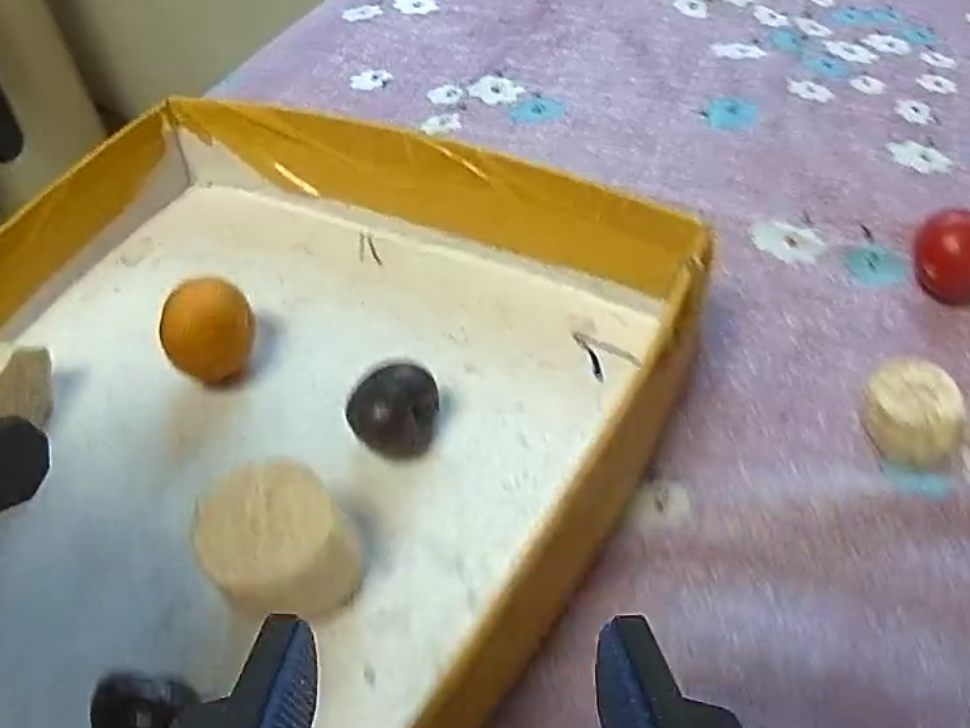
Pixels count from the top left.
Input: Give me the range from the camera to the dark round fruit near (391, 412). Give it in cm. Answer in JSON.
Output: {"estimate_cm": 21.3}
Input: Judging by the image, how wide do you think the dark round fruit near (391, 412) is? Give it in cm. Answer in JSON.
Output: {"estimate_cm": 2.5}
